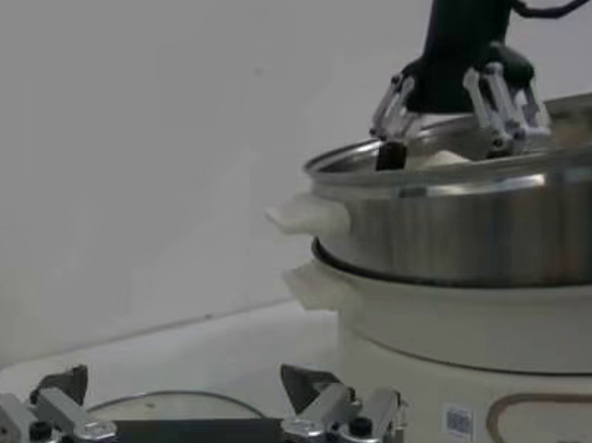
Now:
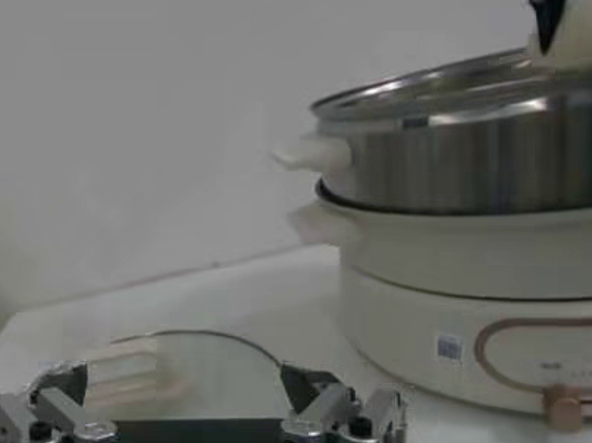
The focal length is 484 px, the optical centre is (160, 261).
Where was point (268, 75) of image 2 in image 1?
[258, 130]
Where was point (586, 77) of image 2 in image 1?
[583, 154]
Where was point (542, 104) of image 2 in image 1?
[541, 180]
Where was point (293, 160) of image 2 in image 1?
[289, 224]
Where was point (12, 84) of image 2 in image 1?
[3, 139]
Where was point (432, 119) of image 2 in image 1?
[431, 189]
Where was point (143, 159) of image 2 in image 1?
[134, 212]
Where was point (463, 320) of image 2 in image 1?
[474, 392]
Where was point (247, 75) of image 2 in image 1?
[237, 130]
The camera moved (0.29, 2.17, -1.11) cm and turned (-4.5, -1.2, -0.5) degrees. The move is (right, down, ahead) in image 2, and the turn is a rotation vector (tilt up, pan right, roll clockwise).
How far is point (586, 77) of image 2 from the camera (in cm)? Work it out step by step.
Match in image 1: (583, 154)
Lens distortion: too large to triangulate
Depth ~ 23.3 cm
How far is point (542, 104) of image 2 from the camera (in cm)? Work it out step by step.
Match in image 1: (541, 180)
Lens distortion: too large to triangulate
Depth ~ 24.3 cm
